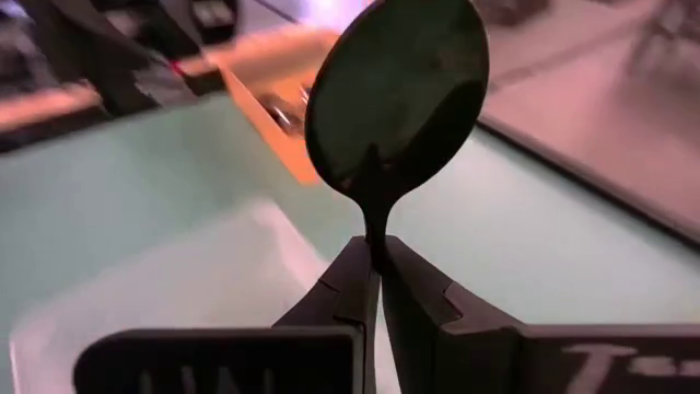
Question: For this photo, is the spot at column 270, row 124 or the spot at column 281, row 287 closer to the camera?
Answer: the spot at column 281, row 287

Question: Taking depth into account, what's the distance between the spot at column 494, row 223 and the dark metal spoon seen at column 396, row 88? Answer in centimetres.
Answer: 30.4 centimetres

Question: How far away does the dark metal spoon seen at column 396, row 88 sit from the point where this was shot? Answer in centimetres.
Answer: 9.4 centimetres

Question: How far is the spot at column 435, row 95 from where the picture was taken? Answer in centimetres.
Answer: 9.7 centimetres

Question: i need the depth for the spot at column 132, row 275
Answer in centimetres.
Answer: 32.2 centimetres

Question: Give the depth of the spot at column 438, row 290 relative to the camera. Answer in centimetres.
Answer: 7.1 centimetres

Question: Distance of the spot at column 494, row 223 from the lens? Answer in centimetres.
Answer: 36.0 centimetres

